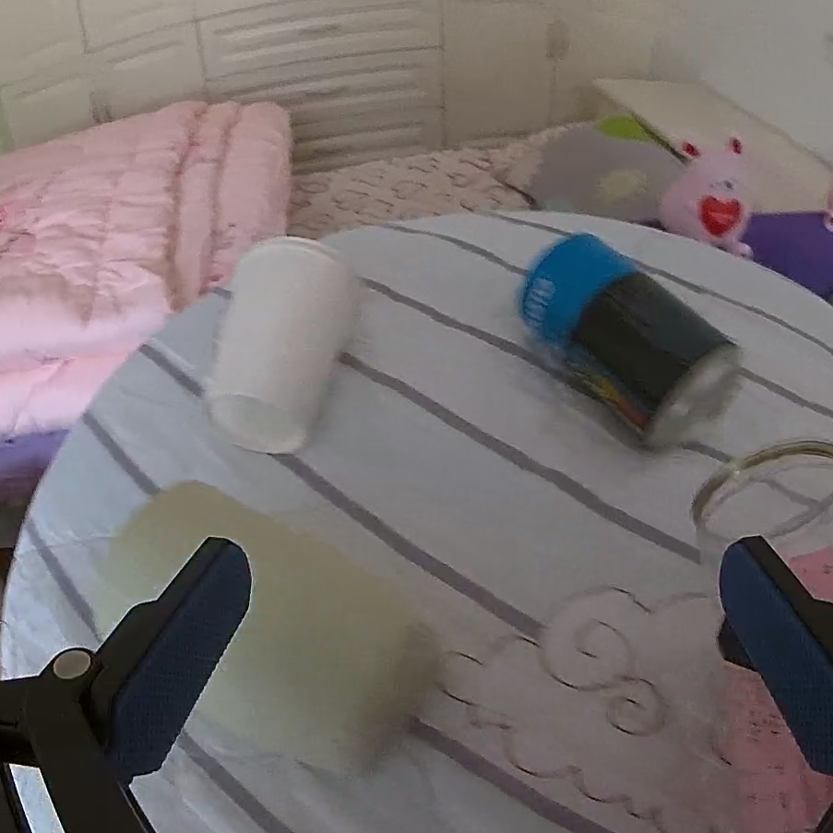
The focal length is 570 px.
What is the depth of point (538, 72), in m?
1.793
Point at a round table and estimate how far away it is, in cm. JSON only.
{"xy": [457, 510], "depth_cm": 24.9}
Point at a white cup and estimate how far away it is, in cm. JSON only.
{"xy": [275, 351], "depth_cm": 24.9}
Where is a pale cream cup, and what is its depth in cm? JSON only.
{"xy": [281, 647], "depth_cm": 14.4}
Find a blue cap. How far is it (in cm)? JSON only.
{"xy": [577, 285], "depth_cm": 27.7}
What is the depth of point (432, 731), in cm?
17.9
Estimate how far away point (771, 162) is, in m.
1.133
